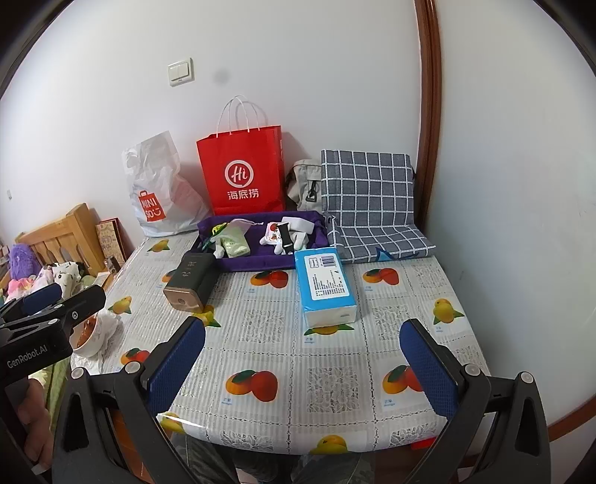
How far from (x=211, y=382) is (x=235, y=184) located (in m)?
0.523

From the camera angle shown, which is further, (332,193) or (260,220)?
(260,220)

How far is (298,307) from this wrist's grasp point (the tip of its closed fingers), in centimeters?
31.4

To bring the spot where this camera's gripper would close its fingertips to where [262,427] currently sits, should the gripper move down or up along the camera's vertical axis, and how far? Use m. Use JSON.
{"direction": "down", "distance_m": 0.211}

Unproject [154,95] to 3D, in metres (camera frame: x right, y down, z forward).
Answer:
(-0.505, -0.539, 0.515)

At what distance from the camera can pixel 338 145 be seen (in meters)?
0.682

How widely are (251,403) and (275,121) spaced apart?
0.725 m

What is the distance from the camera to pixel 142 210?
0.584 metres

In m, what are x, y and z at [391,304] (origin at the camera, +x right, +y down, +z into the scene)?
(0.176, 0.101, 0.424)

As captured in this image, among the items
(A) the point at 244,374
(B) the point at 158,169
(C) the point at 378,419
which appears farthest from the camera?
(B) the point at 158,169

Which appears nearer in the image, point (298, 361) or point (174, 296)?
point (298, 361)

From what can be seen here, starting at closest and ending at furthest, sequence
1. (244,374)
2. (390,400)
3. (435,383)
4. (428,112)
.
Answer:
(435,383)
(390,400)
(244,374)
(428,112)

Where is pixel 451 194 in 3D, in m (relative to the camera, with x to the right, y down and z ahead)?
(0.464, -0.185, 0.593)

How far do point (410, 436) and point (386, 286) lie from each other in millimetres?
307

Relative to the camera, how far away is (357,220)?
60.3 cm

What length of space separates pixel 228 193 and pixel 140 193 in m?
0.278

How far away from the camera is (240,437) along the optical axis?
240 millimetres

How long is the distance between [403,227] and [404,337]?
0.565 metres

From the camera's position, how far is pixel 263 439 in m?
0.240

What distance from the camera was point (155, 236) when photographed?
2.147 ft

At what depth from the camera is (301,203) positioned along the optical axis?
0.696 m

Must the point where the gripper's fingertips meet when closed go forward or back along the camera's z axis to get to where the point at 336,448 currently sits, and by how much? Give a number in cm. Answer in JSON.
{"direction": "forward", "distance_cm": 9.6}

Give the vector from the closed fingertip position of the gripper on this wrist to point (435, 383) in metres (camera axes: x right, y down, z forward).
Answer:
(0.052, 0.015, -0.060)

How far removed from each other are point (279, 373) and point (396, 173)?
57.4cm

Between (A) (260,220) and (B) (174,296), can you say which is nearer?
(B) (174,296)

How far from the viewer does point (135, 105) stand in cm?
52.2

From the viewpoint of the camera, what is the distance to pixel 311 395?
296 mm
